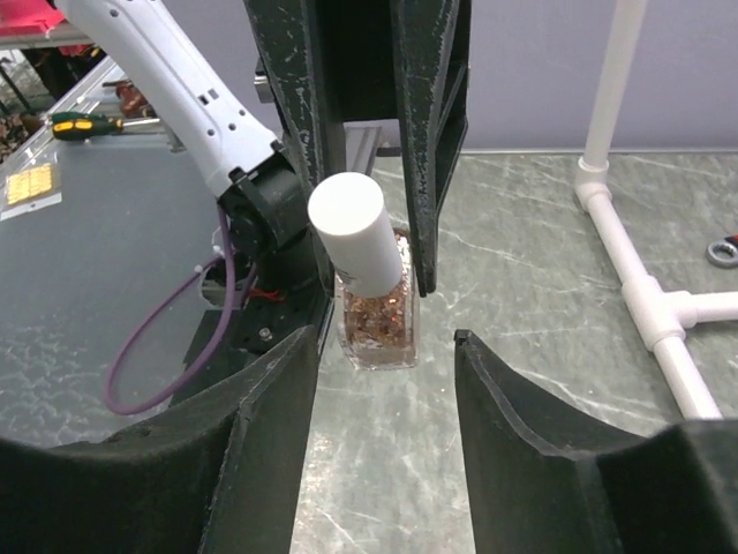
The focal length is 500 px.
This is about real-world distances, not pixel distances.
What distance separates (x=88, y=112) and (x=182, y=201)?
37.7 centimetres

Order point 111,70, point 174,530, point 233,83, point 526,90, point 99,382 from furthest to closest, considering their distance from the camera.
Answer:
point 111,70 → point 233,83 → point 526,90 → point 99,382 → point 174,530

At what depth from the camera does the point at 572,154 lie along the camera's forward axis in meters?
0.641

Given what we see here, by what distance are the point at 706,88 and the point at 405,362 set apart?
678 mm

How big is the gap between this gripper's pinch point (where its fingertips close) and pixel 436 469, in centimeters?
28.1

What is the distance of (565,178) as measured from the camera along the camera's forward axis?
0.607 meters

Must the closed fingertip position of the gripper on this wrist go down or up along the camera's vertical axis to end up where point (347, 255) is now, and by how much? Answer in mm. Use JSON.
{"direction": "up", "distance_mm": 23}

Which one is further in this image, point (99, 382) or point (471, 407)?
point (99, 382)

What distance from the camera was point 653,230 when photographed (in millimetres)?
528

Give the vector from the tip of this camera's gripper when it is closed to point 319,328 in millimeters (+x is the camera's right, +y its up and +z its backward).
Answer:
(-52, -32, -349)

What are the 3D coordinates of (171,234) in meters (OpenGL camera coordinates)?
(-0.242, 0.052, -0.632)

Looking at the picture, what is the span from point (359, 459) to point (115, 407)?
228 millimetres

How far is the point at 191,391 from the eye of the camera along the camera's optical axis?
46.5 centimetres

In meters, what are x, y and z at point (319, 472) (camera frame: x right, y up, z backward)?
(-0.039, -0.157, -0.405)

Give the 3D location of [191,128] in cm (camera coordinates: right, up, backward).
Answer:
(-14.3, 12.1, -41.5)

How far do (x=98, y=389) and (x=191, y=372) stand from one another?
0.127 m

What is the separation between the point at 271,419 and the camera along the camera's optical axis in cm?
10.2

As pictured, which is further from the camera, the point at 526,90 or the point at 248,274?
the point at 526,90

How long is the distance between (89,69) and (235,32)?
2.861ft

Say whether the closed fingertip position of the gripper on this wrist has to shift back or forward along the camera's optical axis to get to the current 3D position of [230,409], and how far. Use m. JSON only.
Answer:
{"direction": "back", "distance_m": 0.060}

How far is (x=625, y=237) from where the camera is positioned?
1.619 ft

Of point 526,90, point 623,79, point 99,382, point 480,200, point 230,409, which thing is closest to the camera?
point 230,409

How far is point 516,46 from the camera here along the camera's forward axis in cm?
60.8

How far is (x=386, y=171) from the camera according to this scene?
2.210 feet

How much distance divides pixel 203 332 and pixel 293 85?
0.423m

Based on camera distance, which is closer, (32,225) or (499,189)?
(499,189)

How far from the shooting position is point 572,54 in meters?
0.602
